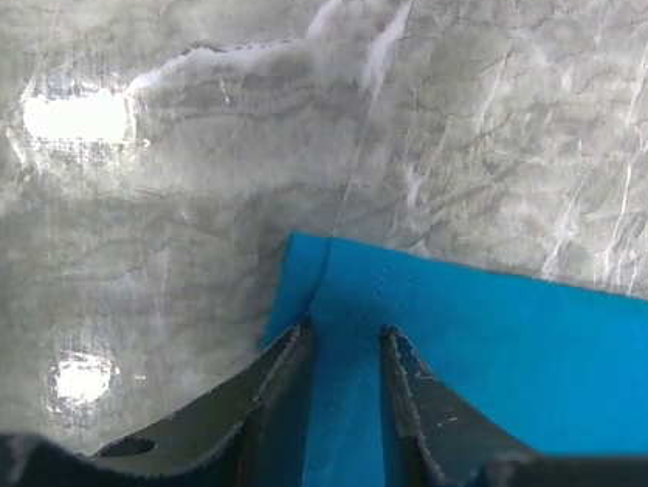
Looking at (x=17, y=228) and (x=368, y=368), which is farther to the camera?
(x=368, y=368)

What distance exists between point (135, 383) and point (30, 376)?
0.077 ft

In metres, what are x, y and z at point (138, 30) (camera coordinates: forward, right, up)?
(0.134, -0.039, 0.046)

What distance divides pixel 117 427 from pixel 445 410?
3.72 inches

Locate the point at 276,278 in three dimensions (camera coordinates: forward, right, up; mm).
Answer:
(151, -11, -9)

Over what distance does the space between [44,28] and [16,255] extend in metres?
0.049

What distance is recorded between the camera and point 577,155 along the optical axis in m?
0.160

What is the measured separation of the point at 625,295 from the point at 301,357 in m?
0.102

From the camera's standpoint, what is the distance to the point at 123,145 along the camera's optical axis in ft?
0.454

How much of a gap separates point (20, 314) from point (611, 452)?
0.168 m

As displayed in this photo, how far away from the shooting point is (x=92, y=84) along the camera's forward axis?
0.135 metres

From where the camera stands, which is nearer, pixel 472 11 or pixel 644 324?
pixel 472 11

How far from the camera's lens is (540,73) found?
15.3 cm

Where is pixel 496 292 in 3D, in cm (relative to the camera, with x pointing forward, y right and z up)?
(16.2, 4.7, -1.3)

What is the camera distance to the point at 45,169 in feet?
0.447

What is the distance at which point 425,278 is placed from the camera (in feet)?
0.516

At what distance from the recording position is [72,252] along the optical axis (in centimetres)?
14.1

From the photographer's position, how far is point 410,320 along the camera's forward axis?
0.523ft

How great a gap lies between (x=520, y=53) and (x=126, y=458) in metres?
0.131

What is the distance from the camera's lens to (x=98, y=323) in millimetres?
145

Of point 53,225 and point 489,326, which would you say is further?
point 489,326
